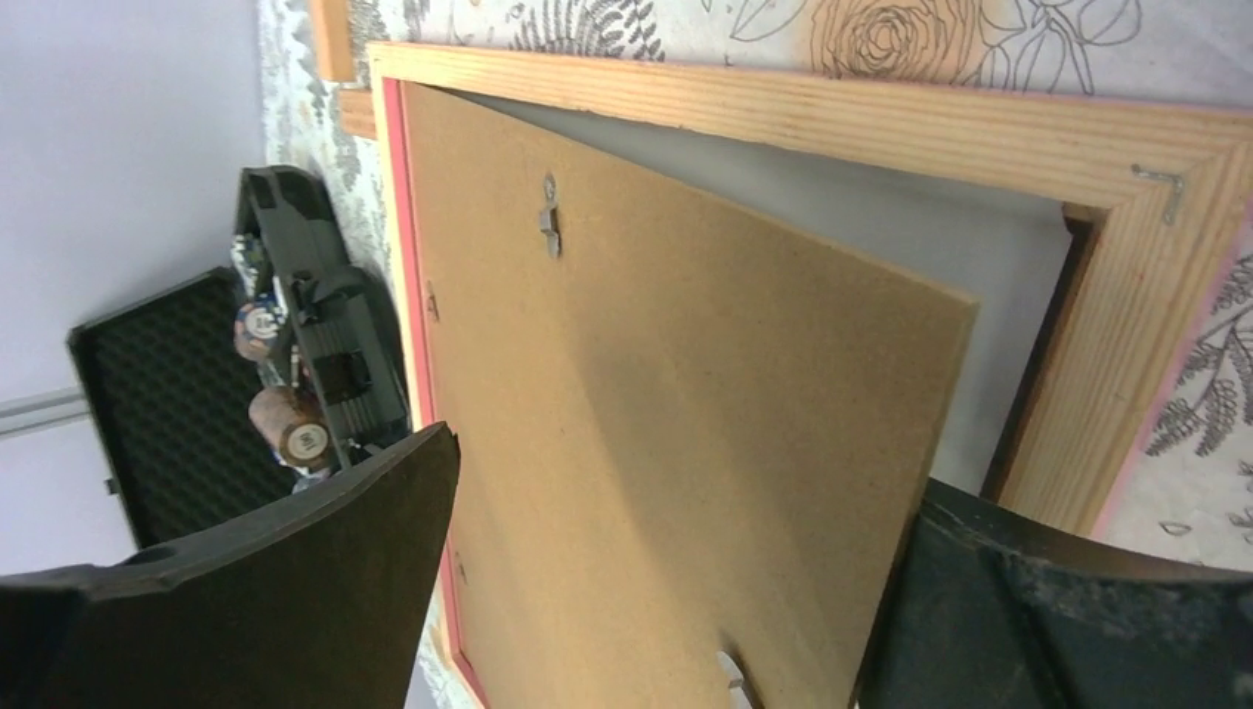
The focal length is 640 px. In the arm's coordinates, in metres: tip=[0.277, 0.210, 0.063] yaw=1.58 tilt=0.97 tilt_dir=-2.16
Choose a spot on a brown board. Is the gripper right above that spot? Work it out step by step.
Brown board: at (693, 372)
Where the gripper would land: (685, 416)
Gap right in the picture ≈ 0.002 m
Gap up in the picture ≈ 0.012 m
Picture right, in the arm's axes = (cos(yaw), sin(yaw)) = (cos(1.58), sin(1.58)) = (-0.009, 1.000)
Picture up, in the arm's axes = (-sin(yaw), cos(yaw)) = (-1.000, -0.009)
Move = gap right × picture right + gap up × picture up = 0.002 × (-0.009, 1.000) + 0.012 × (-1.000, -0.009) = (-0.012, 0.002) m
New position = tip + move = (0.277, 0.210) + (-0.012, 0.002) = (0.265, 0.212) m
Length of the move = √((-0.012)² + 0.002²) = 0.012 m
Lined up (within 0.02 m)? 0.012 < 0.02, so yes
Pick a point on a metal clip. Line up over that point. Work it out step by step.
Metal clip: at (1172, 177)
Where the gripper would land: (685, 416)
Gap right in the picture ≈ 0.077 m
Gap up in the picture ≈ 0.061 m
Picture right, in the arm's axes = (cos(yaw), sin(yaw)) = (cos(1.58), sin(1.58)) = (-0.009, 1.000)
Picture up, in the arm's axes = (-sin(yaw), cos(yaw)) = (-1.000, -0.009)
Move = gap right × picture right + gap up × picture up = 0.077 × (-0.009, 1.000) + 0.061 × (-1.000, -0.009) = (-0.062, 0.076) m
New position = tip + move = (0.277, 0.210) + (-0.062, 0.076) = (0.215, 0.286) m
Length of the move = √((-0.062)² + 0.076²) = 0.098 m
Already lined up (within 0.02 m)? 0.098 ≥ 0.02, so no
